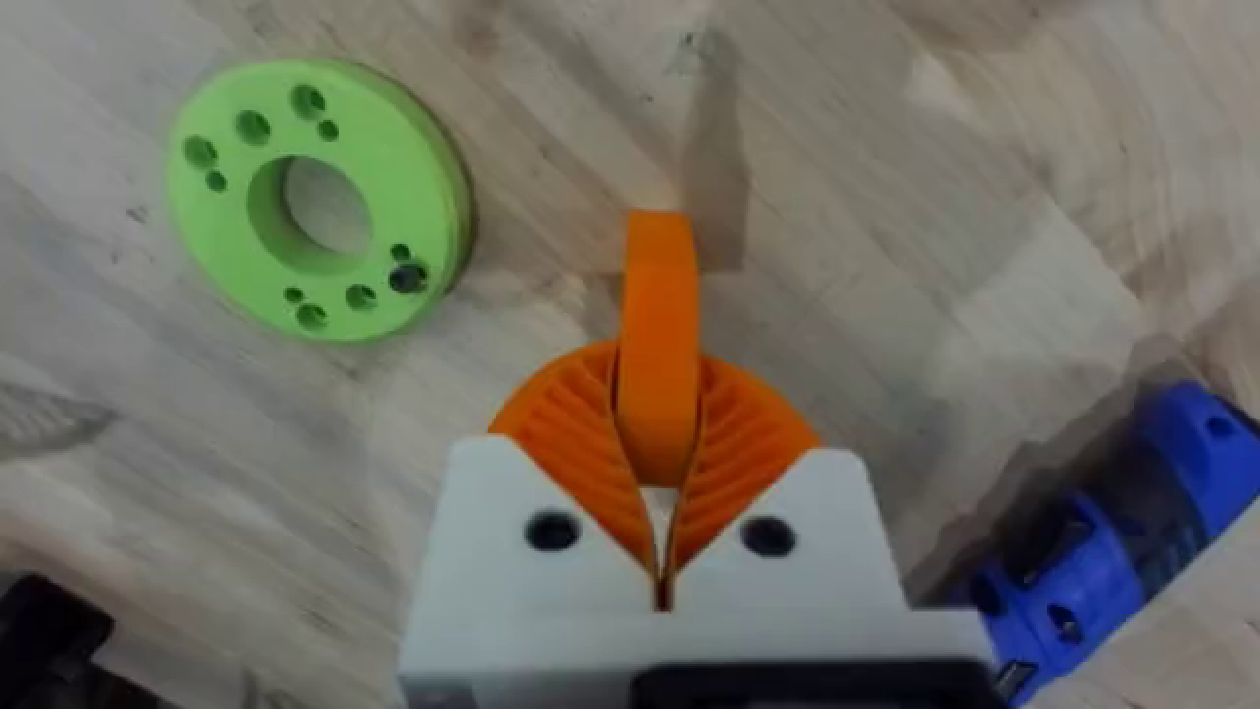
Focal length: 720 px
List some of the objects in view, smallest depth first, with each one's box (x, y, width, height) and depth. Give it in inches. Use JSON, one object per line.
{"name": "green plastic ring", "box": [167, 61, 304, 280], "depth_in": 8.2}
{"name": "blue plastic device", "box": [951, 382, 309, 325], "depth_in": 9.0}
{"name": "black plastic part", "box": [1085, 441, 124, 158], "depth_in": 9.3}
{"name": "black plastic part", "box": [1002, 500, 91, 91], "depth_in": 9.8}
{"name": "black plastic part", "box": [1047, 605, 38, 39], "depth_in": 10.1}
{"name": "black plastic part", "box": [969, 573, 39, 45], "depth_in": 10.5}
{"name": "black plastic part", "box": [0, 575, 114, 134], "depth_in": 12.7}

